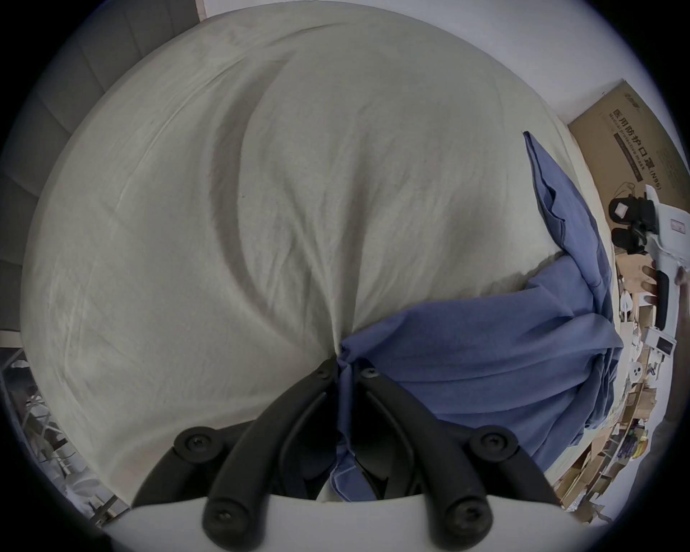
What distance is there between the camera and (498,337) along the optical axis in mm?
96

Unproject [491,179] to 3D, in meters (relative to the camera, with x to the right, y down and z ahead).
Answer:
(0.109, -0.072, 0.116)

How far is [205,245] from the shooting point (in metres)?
0.082

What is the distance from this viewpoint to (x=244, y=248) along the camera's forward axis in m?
0.085

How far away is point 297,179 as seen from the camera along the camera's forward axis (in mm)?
92

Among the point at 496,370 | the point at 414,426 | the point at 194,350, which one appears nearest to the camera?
the point at 414,426

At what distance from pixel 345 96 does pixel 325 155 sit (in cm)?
6.4

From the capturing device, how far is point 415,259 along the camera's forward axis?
0.096m

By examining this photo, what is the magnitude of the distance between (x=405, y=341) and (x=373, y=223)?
0.062 meters

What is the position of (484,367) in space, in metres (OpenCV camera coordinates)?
(0.084, 0.055, 0.097)

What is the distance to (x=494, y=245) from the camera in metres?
0.106

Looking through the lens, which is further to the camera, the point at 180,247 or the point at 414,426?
the point at 180,247

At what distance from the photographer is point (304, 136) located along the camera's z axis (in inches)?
3.83

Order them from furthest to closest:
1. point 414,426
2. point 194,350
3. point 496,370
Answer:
point 496,370 → point 194,350 → point 414,426

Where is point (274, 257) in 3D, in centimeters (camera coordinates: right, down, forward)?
(-3.1, -0.9, 8.6)

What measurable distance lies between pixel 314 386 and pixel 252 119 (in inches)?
6.04

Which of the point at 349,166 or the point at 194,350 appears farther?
the point at 349,166

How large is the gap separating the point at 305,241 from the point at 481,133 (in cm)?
18.1

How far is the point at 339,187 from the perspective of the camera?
0.311 ft

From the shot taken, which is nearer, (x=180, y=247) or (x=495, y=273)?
(x=180, y=247)

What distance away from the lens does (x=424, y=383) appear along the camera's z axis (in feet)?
0.333

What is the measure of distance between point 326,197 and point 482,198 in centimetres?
10.3

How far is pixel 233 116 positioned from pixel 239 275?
10.9 centimetres
